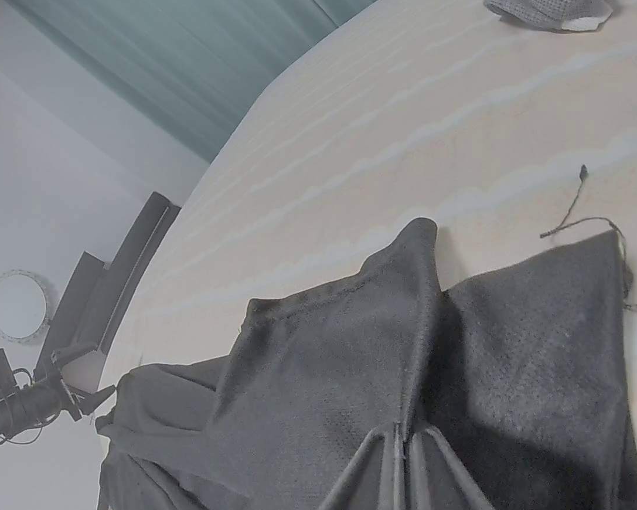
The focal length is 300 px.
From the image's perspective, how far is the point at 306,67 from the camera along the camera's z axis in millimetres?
800

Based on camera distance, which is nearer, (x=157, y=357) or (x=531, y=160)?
(x=531, y=160)

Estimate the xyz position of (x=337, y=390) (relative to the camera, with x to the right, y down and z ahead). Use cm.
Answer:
(0.6, 5.6, 12.1)

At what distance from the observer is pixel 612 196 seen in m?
0.08

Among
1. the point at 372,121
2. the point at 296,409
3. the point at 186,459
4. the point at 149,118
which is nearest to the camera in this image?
the point at 296,409

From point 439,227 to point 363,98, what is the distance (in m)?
0.23

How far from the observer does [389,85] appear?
27.9 centimetres

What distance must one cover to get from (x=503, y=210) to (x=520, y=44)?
0.16 m

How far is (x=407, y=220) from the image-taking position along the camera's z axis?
0.511ft

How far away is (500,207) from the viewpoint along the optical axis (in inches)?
4.51

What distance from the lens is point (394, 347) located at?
0.11 meters

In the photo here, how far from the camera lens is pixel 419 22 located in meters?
0.35

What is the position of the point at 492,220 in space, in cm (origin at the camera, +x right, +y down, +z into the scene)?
(7.3, -1.6, 11.5)

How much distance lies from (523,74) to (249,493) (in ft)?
0.94

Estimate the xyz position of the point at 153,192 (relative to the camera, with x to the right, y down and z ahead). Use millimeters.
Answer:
(-1277, -474, 2270)

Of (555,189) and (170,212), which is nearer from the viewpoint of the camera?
(555,189)

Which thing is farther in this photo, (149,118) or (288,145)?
(149,118)

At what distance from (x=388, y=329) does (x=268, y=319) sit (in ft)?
0.29

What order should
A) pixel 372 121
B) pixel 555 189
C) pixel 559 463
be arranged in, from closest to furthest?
1. pixel 559 463
2. pixel 555 189
3. pixel 372 121

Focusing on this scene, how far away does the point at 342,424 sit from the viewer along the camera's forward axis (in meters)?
0.11

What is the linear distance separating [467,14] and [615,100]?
257mm

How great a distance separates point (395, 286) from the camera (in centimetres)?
12.5

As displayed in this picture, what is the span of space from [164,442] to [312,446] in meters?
0.17
